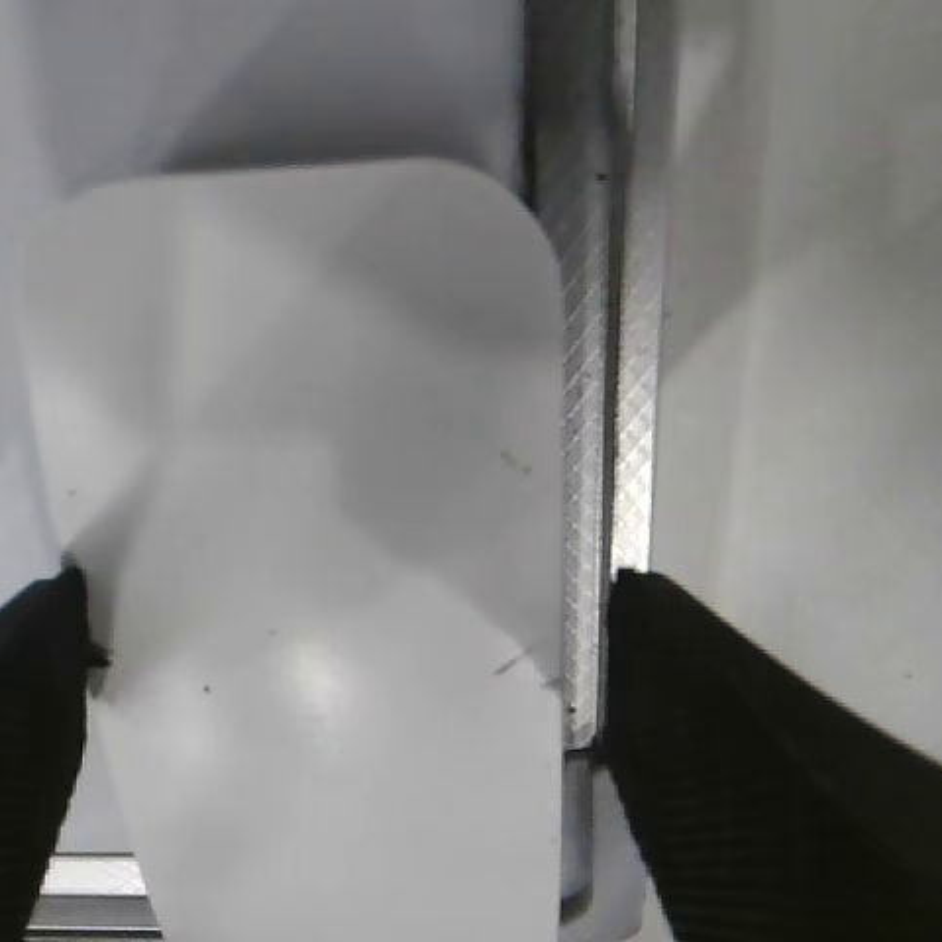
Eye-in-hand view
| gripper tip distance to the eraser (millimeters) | 19 |
